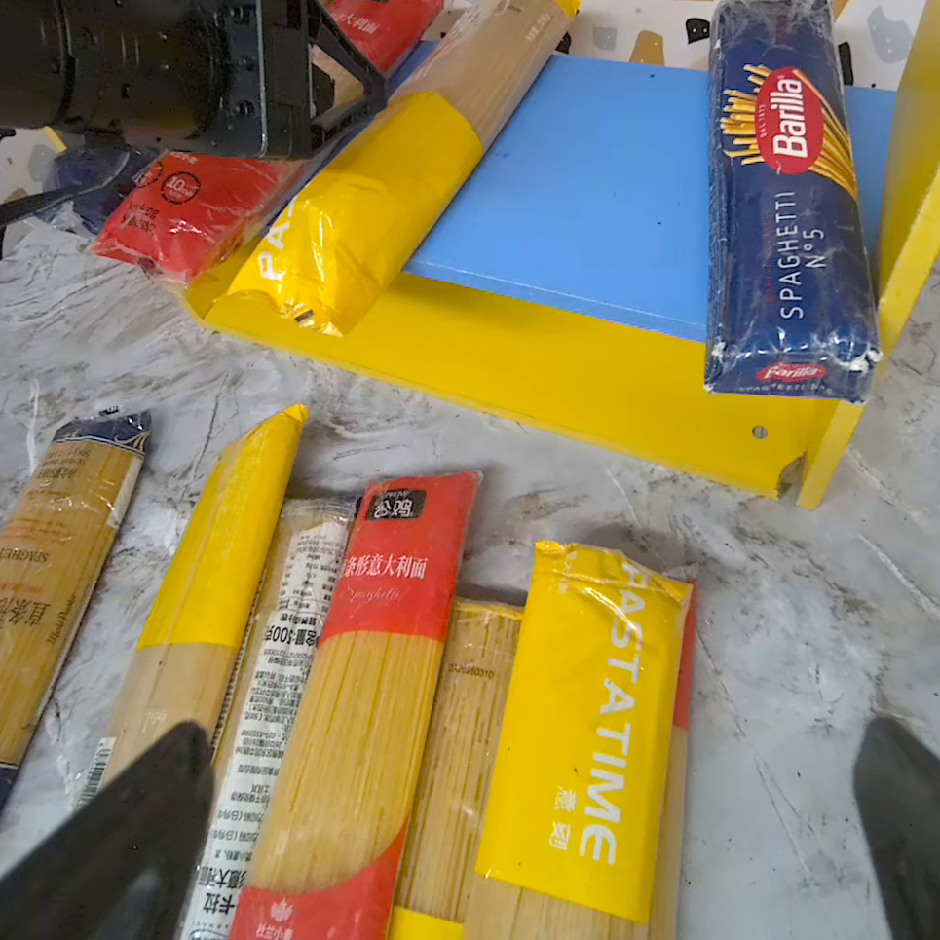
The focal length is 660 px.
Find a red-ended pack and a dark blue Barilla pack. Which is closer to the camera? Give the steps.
Red-ended pack: at (202, 205), depth ≈ 36.9 cm
Dark blue Barilla pack: at (793, 334), depth ≈ 26.1 cm
Comparison: 26.1 < 36.9
Closer to the camera: dark blue Barilla pack
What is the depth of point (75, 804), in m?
0.38
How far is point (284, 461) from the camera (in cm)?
43.5
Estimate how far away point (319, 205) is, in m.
0.33
